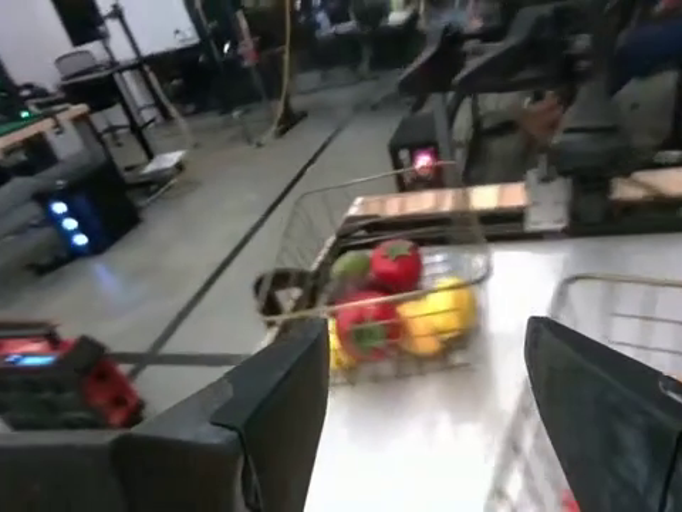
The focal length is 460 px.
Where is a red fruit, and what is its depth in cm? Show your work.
Location: (395, 255)
Edge pixels: (371, 265), (421, 265)
Size in pixels = 421 - 371 = 50 px
Actual size ≈ 6.1 cm
Distance from the camera = focal length · actual size / size in pixels = 460 · 6.1 / 50 = 56.1 cm
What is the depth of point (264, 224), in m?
2.862
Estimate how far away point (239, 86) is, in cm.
440.4
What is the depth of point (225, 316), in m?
2.122
